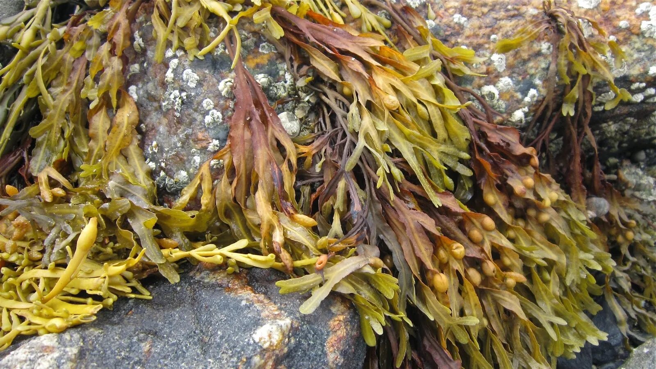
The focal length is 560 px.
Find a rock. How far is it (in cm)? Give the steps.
Location: (613, 342)
Edge pixels: (603, 298), (611, 368)
Size in pixels = √((611 - 603)² + (368 - 298)²) = 70 px
True size ≈ 6.0 cm
Distance from the camera = focal length · true size / size in pixels = 560 · 6.0 / 70 = 48.0 cm
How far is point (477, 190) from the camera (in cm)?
44.1
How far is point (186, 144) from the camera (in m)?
0.41
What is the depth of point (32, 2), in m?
0.46
